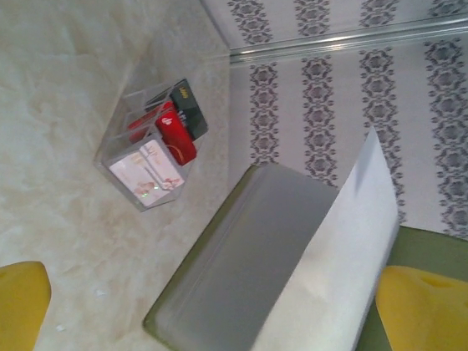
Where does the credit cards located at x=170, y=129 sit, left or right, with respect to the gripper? Left.
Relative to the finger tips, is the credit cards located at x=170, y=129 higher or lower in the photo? Higher.
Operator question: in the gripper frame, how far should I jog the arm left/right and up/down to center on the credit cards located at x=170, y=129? 0.047 m left, 0.057 m down.
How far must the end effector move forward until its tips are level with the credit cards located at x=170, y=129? 0.273 m.
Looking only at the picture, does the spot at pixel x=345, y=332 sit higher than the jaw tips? No.
